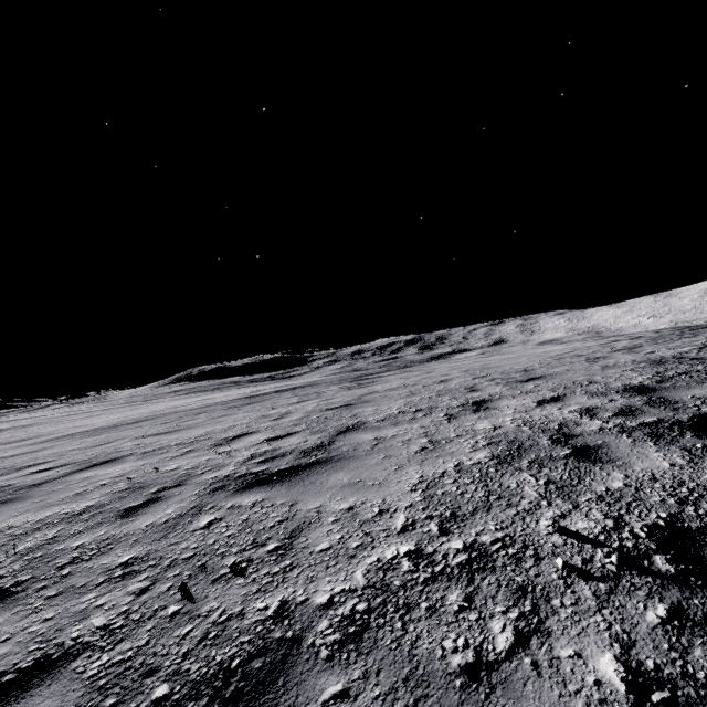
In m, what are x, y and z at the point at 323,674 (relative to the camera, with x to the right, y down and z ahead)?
(-0.12, 1.25, 1.38)

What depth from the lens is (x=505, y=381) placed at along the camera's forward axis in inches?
300

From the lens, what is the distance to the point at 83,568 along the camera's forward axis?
8.11 feet

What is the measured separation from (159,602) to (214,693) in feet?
2.65

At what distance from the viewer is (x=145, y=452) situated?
6160 millimetres

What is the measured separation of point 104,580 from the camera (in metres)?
2.28

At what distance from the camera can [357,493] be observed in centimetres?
295

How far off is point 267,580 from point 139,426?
10.7 meters

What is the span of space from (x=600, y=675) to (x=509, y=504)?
1206 mm

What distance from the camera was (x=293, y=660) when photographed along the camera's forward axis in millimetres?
1464

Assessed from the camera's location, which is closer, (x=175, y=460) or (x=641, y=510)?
(x=641, y=510)

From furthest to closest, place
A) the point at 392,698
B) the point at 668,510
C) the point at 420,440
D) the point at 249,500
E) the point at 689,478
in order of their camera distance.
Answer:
the point at 420,440, the point at 249,500, the point at 689,478, the point at 668,510, the point at 392,698

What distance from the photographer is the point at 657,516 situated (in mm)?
2002

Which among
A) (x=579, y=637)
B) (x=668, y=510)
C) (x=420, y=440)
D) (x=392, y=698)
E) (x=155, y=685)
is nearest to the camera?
(x=392, y=698)

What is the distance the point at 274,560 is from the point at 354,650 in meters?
0.88

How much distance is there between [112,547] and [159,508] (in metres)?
0.61

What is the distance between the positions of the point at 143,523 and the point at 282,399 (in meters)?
9.27

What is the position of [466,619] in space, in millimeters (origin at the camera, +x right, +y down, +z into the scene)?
(488, 1146, 1524)

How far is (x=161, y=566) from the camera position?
7.66 ft

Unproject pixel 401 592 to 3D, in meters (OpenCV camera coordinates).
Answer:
(0.24, 1.18, 1.74)

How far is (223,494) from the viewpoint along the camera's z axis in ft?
11.2

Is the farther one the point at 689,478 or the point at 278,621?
the point at 689,478

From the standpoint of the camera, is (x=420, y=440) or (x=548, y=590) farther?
(x=420, y=440)
